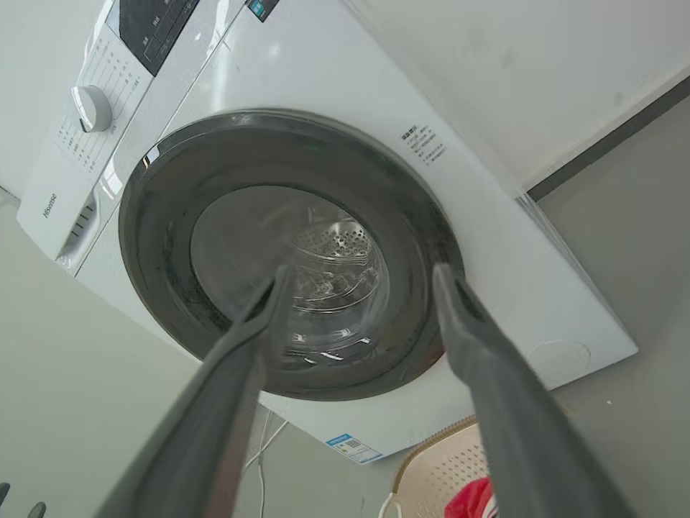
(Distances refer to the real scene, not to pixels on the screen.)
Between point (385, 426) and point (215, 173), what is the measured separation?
0.570m

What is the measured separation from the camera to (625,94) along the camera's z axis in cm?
81.4

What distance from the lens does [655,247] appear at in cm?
63.5

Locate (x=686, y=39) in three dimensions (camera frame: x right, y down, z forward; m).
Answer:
(0.773, -0.498, 0.734)

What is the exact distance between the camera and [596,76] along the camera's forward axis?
0.806m

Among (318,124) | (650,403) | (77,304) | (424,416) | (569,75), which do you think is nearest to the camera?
(318,124)

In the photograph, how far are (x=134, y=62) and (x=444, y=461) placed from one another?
0.706 metres

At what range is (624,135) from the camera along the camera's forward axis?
2.816ft

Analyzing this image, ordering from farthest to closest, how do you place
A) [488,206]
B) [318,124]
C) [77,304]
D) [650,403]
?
[77,304], [650,403], [488,206], [318,124]

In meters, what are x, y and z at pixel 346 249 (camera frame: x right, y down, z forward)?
(0.002, -0.016, 0.559)

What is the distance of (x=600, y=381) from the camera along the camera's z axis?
22.18 inches

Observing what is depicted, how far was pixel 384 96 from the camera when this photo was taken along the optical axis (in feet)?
1.218

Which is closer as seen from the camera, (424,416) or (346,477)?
(424,416)

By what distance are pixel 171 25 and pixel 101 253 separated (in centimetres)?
36.3

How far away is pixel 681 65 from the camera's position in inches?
29.94

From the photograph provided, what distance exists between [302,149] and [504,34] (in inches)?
28.17

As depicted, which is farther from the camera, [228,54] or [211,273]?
[211,273]

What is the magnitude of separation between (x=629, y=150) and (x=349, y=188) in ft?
2.788

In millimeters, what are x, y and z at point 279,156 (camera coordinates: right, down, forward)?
(-72, -114, 395)

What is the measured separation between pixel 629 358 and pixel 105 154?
84.2cm

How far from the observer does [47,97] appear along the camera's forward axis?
0.988 meters

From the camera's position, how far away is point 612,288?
2.135 ft

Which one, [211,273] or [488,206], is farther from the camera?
[211,273]
